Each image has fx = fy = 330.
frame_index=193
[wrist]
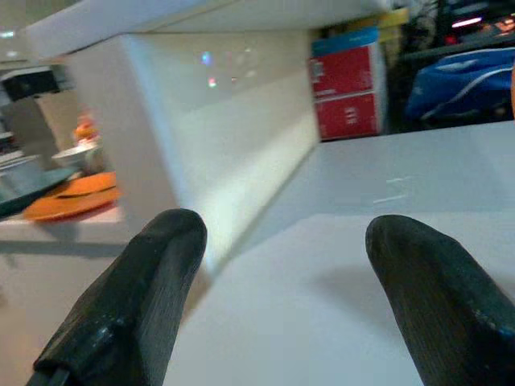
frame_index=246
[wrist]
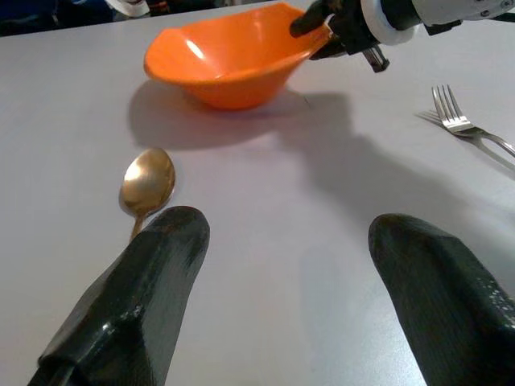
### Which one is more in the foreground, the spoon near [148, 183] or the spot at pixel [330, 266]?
The spot at pixel [330, 266], I think.

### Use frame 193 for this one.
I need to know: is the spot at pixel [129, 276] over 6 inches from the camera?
no

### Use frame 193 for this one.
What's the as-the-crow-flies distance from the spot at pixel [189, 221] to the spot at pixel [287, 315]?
Estimated: 9.6 inches.

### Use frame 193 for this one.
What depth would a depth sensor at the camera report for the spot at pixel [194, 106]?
It's 14.8 inches away.

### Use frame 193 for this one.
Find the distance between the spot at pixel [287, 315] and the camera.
About 12.2 inches.

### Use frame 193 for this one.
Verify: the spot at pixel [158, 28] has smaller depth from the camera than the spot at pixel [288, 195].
yes

